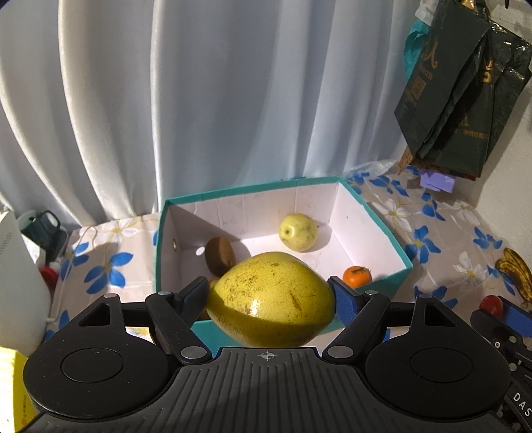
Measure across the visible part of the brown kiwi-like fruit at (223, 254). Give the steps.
Real size ≈ 4.5 cm
Edge pixels: (206, 262), (233, 250)
Size in the image = √((233 - 206)² + (262 - 250)²) = 30 px
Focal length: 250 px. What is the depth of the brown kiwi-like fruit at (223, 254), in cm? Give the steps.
Depth = focal length × real size / size in the image = 250 × 4.5 / 30 = 37.5 cm
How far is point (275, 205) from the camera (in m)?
0.409
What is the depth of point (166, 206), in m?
0.343
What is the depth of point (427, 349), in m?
0.055
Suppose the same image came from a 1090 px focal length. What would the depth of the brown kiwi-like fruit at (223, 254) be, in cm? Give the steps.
Depth = focal length × real size / size in the image = 1090 × 4.5 / 30 = 163.5 cm
